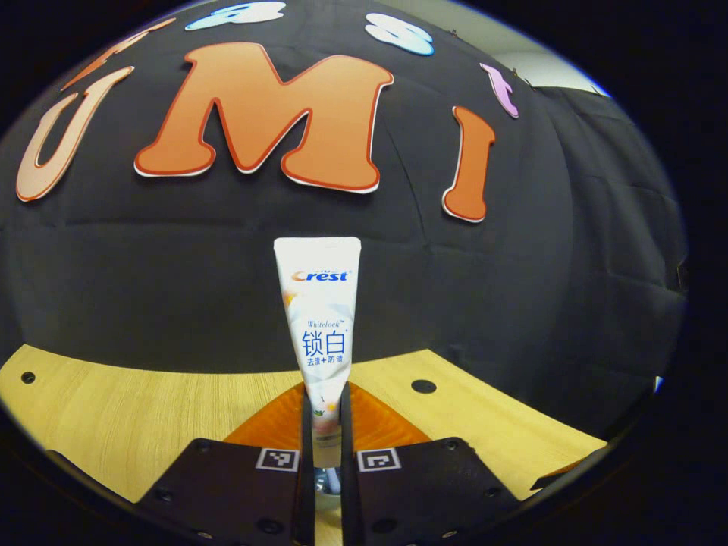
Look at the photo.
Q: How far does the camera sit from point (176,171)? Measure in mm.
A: 249
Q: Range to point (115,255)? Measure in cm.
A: 22.7
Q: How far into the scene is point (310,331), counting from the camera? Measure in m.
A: 0.102
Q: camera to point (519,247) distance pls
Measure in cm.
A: 74.7
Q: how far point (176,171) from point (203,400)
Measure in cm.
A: 44.5
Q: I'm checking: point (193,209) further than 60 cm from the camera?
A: No.
